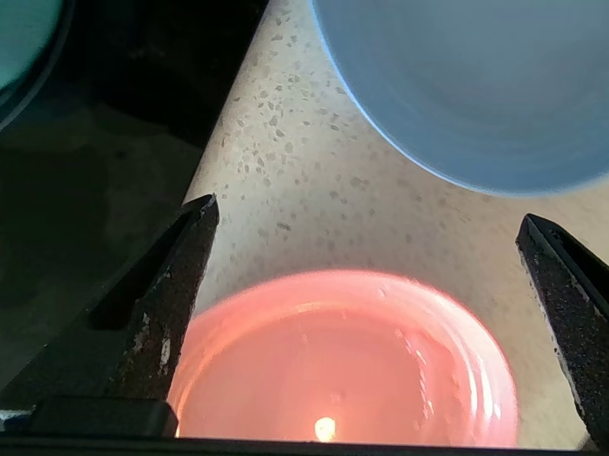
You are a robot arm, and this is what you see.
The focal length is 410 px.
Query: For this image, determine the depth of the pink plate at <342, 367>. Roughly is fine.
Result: 204 mm.
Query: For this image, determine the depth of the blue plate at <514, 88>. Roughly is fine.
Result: 185 mm.
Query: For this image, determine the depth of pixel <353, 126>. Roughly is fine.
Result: 179 mm.
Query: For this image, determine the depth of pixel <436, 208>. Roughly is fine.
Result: 196 mm.
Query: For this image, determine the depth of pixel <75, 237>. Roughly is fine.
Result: 176 mm.
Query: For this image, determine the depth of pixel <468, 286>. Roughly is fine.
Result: 209 mm.
